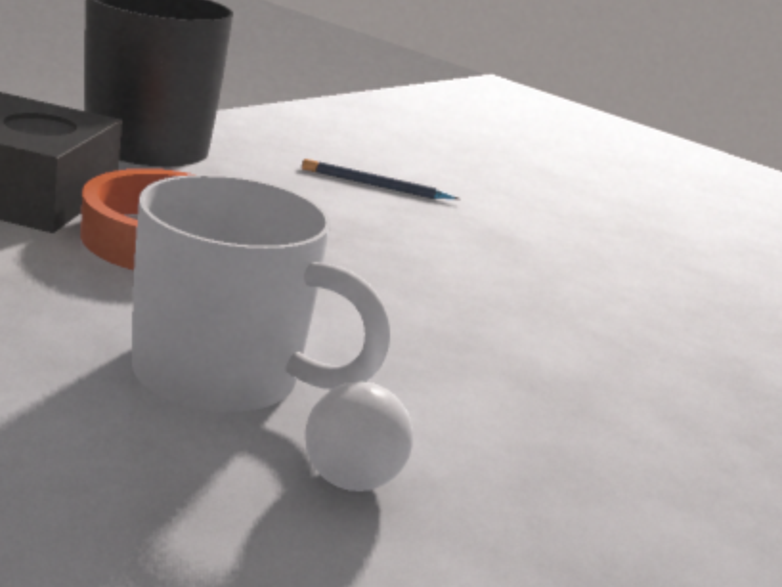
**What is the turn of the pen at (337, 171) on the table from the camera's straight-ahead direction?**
86 degrees

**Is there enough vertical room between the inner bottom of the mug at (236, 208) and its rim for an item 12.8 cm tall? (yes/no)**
no

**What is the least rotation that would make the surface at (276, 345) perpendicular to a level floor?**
3 degrees

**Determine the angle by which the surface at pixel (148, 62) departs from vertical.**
3 degrees

